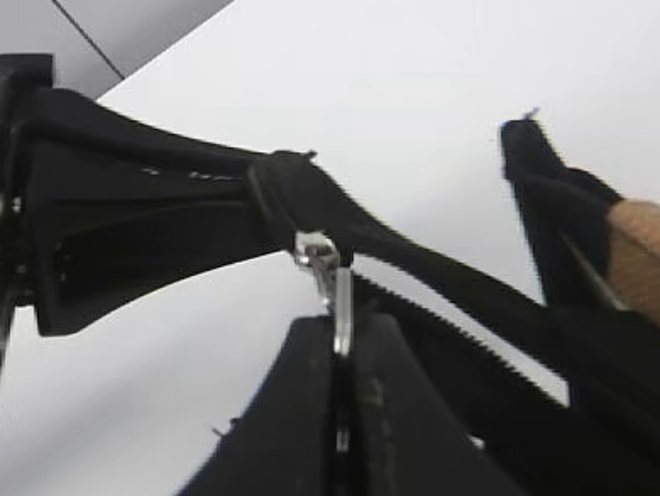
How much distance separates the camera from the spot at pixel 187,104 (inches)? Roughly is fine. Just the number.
22
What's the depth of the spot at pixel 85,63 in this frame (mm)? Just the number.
618
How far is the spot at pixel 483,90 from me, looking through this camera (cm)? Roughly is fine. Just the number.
45
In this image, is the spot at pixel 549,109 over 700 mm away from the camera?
No
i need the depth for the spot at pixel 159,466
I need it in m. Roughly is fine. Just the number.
0.41
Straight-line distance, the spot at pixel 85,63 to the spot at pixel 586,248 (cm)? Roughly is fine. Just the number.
52
